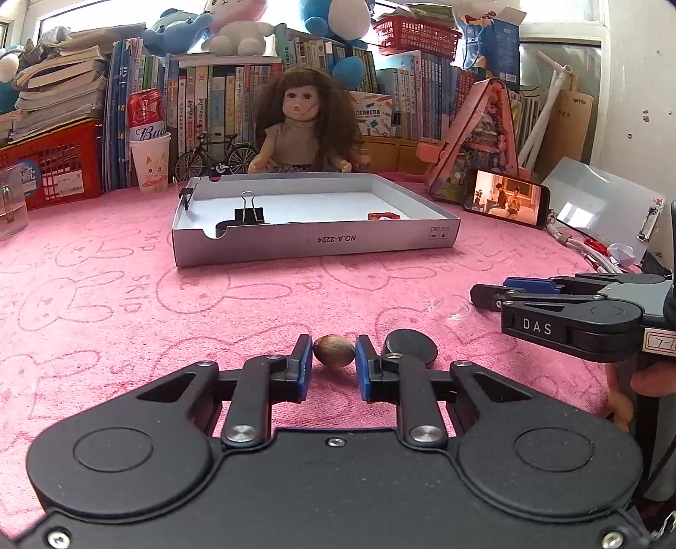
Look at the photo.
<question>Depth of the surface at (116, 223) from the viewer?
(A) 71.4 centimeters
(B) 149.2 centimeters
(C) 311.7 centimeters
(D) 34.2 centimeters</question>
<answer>D</answer>
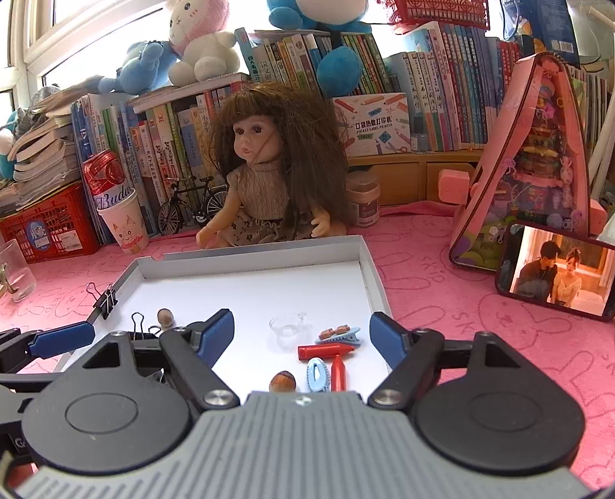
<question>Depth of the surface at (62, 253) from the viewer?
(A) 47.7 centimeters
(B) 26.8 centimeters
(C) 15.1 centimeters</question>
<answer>A</answer>
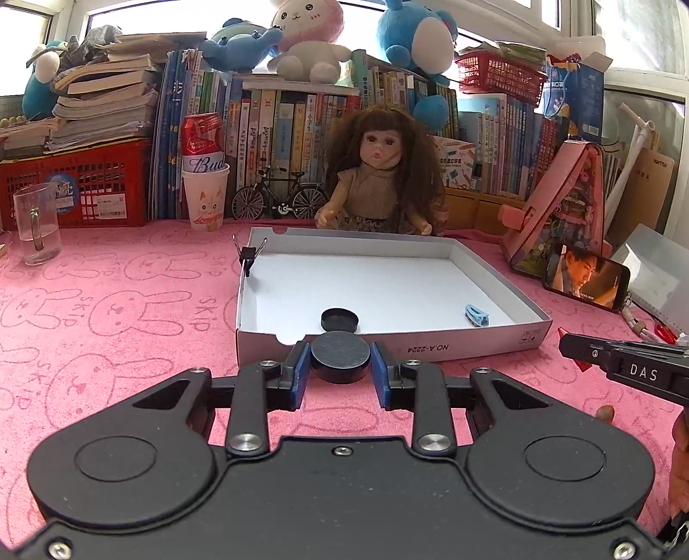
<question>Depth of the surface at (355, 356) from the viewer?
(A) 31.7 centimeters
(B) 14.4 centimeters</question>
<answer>B</answer>
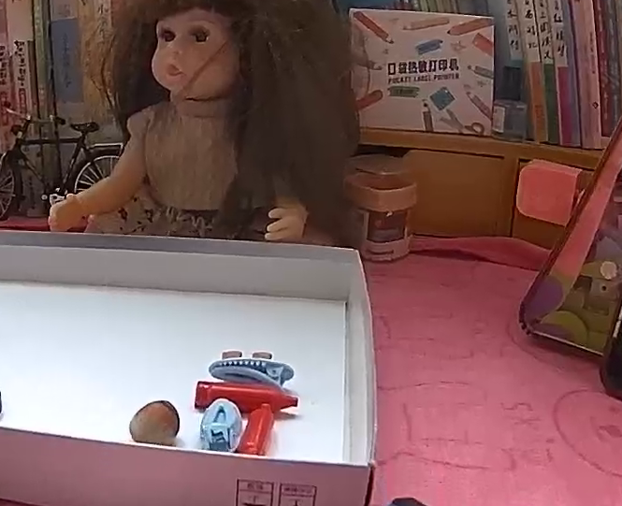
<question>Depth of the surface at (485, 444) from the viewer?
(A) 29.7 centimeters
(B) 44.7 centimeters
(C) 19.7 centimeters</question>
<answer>A</answer>
